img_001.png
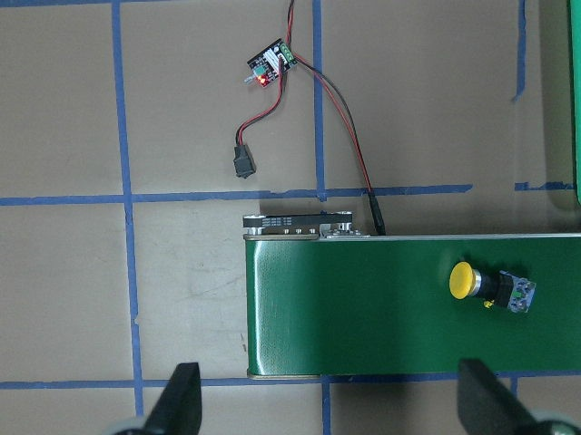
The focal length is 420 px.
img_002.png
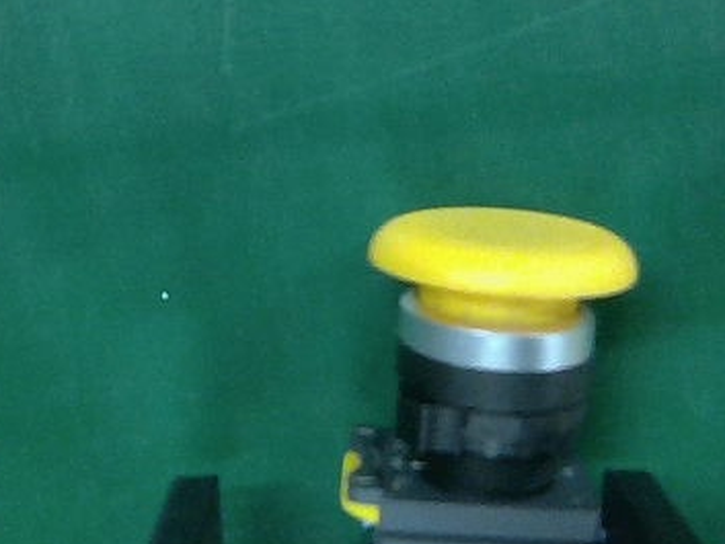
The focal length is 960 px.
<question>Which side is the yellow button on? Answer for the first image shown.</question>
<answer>Right.</answer>
